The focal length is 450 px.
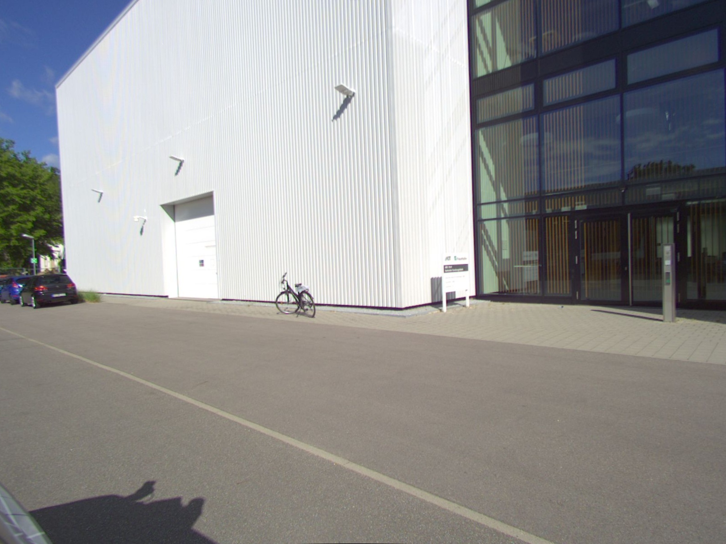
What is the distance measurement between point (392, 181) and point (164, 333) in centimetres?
677

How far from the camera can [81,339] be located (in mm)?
10762

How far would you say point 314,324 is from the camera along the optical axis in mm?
10831

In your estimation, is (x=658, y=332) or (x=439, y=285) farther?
(x=439, y=285)

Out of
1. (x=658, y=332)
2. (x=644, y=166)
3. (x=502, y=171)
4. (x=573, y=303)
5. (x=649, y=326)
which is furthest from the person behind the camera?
(x=502, y=171)

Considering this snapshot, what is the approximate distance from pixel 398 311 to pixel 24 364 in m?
7.96

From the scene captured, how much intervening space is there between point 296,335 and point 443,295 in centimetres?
532

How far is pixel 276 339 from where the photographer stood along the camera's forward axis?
8.94 metres

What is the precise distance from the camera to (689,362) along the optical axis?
5750mm

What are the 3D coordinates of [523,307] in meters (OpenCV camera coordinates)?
(4.37, 0.93, 12.39)

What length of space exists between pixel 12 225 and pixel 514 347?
5217 cm

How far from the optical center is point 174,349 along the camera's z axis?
8.67m

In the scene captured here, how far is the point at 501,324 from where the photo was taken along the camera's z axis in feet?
30.8

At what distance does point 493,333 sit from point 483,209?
23.2 ft

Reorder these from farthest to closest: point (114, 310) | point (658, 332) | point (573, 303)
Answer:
point (114, 310) > point (573, 303) > point (658, 332)

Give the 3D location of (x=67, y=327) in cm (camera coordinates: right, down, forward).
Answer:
(-876, 160, 1335)

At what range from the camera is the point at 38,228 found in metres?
44.9

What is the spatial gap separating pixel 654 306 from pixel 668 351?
18.7 feet

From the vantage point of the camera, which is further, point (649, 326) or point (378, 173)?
point (378, 173)

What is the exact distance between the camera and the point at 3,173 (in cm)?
4198

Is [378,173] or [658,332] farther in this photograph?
[378,173]

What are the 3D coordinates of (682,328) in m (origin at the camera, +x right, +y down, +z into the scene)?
(5.62, 0.97, 8.04)

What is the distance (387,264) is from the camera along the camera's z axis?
39.4 ft
